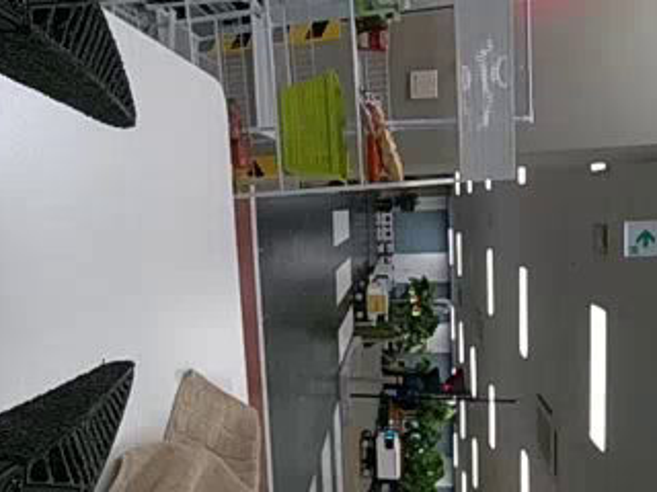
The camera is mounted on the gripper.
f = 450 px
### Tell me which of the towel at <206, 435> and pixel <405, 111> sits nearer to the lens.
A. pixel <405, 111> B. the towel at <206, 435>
B. the towel at <206, 435>

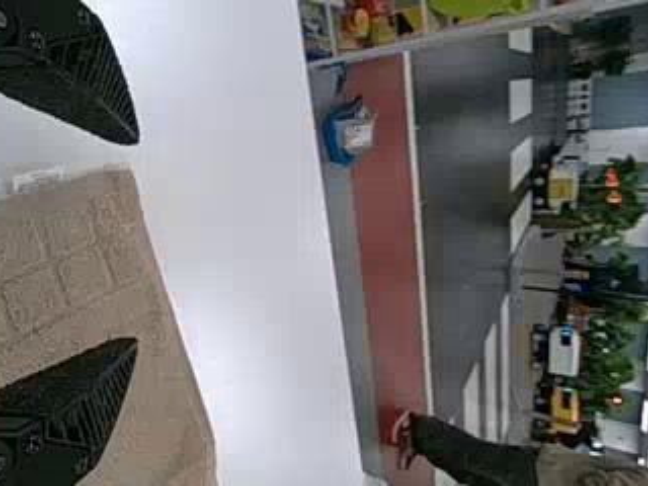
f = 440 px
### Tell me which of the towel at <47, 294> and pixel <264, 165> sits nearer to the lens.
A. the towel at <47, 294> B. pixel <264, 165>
A. the towel at <47, 294>

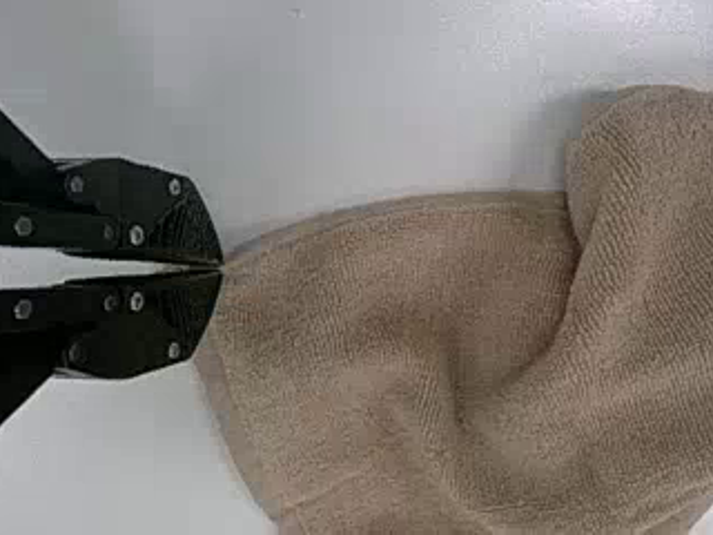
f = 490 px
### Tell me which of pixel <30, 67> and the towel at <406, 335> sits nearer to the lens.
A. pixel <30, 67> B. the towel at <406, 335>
A. pixel <30, 67>

